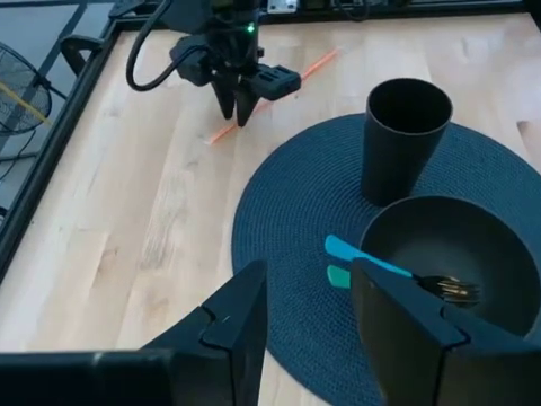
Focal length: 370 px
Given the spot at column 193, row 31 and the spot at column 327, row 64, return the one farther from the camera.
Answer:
The spot at column 327, row 64
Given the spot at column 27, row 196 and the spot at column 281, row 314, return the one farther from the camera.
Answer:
The spot at column 27, row 196
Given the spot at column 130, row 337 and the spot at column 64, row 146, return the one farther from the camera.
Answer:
The spot at column 64, row 146
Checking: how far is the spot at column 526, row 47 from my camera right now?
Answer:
0.563 m
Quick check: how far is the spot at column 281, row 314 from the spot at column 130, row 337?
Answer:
0.159 m
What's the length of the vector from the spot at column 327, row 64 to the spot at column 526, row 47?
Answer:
0.310 m
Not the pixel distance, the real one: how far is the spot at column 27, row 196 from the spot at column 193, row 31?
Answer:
0.305 m
